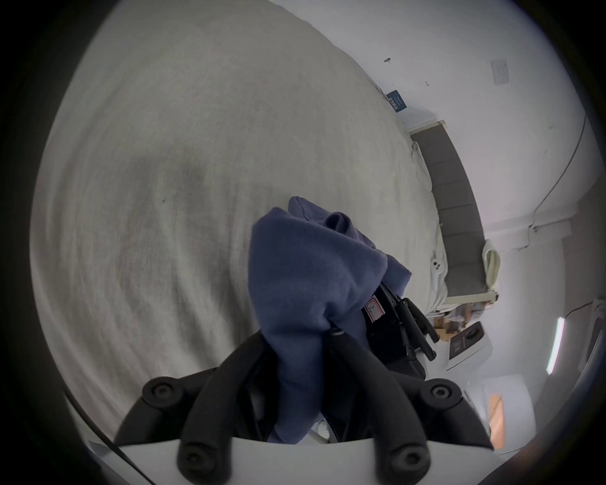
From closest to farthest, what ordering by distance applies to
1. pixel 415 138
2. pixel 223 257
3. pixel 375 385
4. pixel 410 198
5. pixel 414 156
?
pixel 375 385
pixel 223 257
pixel 410 198
pixel 414 156
pixel 415 138

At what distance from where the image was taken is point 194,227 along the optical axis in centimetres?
8.9

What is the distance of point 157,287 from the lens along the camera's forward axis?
0.070 m

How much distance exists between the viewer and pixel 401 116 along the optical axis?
0.931 m

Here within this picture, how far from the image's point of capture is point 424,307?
0.506m

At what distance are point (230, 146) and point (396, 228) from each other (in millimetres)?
334

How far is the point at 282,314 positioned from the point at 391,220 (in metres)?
0.312

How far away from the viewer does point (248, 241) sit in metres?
0.113

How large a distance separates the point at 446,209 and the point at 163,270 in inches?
44.96

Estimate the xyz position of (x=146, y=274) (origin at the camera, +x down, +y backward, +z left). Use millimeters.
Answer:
(16, -67, 80)

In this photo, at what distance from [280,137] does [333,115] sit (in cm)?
14.1

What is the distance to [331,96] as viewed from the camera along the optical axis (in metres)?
0.234

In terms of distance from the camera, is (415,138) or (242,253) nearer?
(242,253)

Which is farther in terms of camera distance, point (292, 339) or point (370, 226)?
point (370, 226)

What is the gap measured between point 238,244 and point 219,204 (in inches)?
1.09

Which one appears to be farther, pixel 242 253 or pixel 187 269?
pixel 242 253

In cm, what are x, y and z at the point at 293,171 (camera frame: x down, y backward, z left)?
(-6.3, -14.9, 0.9)

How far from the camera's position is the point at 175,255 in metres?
0.080

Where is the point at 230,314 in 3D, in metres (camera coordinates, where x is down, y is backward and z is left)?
(0.043, -0.097, 0.044)

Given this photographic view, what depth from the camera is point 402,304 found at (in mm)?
140

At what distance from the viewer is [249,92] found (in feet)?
0.400

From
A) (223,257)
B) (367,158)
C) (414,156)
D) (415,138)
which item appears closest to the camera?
(223,257)

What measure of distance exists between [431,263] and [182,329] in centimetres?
79.8
